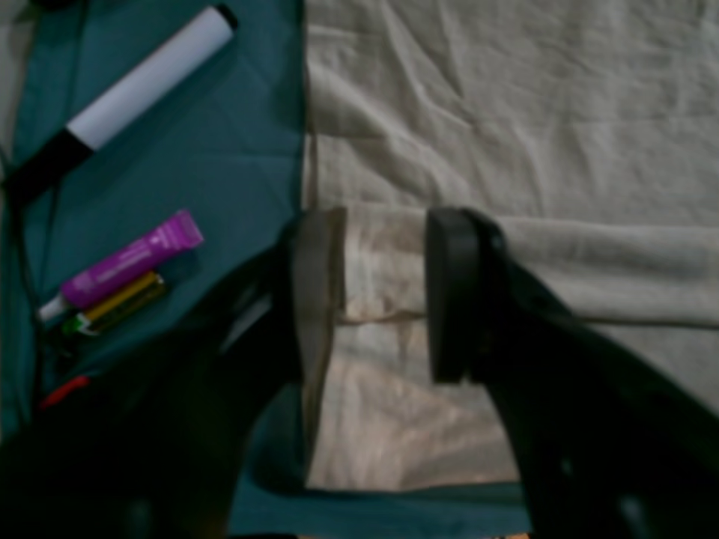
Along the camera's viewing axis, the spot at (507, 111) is 225 millimeters out.
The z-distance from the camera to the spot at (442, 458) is 202 millimeters.
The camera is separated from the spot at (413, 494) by 201 millimeters.
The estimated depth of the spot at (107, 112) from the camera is 219 millimeters.
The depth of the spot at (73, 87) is 235 millimeters.
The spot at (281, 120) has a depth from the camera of 230 millimeters.
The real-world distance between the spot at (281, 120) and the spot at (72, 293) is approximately 137 millimeters.
